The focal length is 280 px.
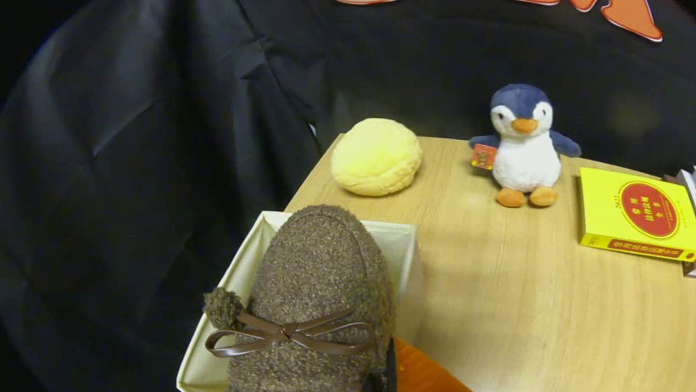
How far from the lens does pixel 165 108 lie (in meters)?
0.63

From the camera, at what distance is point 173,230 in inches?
27.45

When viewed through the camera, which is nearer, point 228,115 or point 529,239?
point 529,239

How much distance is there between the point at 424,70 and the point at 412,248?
1.911 ft

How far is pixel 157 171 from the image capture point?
2.106 ft

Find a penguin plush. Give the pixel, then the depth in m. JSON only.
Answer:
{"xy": [526, 145], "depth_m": 0.365}

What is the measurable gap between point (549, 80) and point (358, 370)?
2.191 feet

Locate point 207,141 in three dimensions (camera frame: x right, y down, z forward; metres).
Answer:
(-0.470, -0.217, 0.838)

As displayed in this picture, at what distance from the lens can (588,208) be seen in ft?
1.07

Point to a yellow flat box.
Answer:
[636, 216]

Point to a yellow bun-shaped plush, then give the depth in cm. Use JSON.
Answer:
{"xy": [376, 156], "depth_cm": 45.6}

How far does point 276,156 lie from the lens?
3.178 ft

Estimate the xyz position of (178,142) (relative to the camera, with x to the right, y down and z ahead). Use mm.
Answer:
(-503, -194, 703)

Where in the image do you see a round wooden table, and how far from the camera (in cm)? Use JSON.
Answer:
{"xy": [552, 336], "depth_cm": 24.7}

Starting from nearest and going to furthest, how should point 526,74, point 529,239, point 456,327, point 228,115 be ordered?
point 456,327 < point 529,239 < point 526,74 < point 228,115

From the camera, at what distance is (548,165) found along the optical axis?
0.36m

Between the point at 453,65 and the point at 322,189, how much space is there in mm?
453

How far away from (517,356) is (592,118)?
590 millimetres

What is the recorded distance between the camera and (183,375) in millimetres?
192

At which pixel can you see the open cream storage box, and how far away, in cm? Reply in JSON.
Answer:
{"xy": [408, 242], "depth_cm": 25.1}

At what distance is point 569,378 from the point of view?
0.19 m

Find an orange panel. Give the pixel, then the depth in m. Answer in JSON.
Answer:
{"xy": [428, 387], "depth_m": 0.077}

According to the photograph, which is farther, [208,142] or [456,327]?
[208,142]
